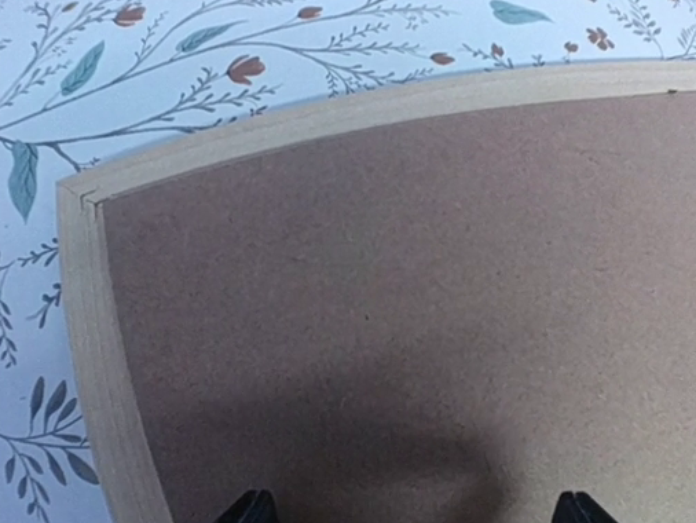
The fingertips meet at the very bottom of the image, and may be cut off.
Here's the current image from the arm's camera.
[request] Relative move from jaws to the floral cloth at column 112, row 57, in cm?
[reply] left: 12.8 cm, up: 10.6 cm, forward: 11.6 cm
